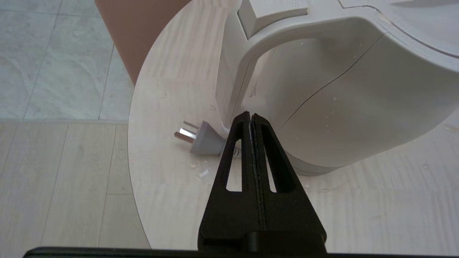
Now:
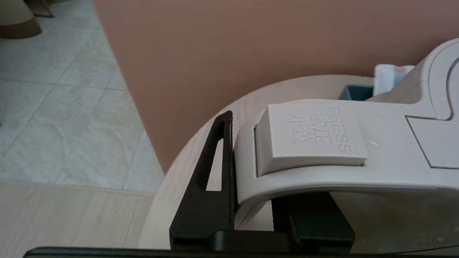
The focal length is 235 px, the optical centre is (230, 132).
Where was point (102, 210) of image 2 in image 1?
[82, 140]
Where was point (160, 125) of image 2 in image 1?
[130, 37]
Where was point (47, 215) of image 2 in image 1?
[25, 149]
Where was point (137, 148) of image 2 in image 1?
[107, 78]
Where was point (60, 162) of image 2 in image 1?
[24, 97]
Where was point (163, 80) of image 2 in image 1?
out of view
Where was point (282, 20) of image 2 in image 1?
out of view
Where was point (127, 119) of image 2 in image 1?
[90, 48]
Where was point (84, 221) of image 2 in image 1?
[66, 152]
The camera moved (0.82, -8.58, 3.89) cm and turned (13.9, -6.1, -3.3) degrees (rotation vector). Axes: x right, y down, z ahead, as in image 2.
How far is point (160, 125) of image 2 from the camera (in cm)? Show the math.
Match in image 1: (130, 37)
Lens distortion: small
Corrected for the turn = (130, 37) rotated by (-13.9, 6.1, 3.3) degrees = (167, 96)
Disparity in y = 96 - 125 = -29 px
Pixels from centre = 96 - 132 = -36 px
Depth = (focal length · move down - pixels from centre · move ahead) / disparity = (235 · (-8.58) - (-36) · 3.89) / (-29) = (-2016.3 - (-140.04)) / (-29) = -1876.26 / (-29) = 64.7 cm
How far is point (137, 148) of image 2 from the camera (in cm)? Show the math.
Match in image 1: (107, 78)
Lens distortion: small
Corrected for the turn = (107, 78) rotated by (-13.9, 6.1, 3.3) degrees = (142, 131)
Disparity in y = 131 - 148 = -17 px
Pixels from centre = 131 - 132 = -1 px
Depth = (focal length · move down - pixels from centre · move ahead) / disparity = (235 · (-8.58) - (-1) · 3.89) / (-17) = (-2016.3 - (-3.89)) / (-17) = -2012.41 / (-17) = 118.4 cm
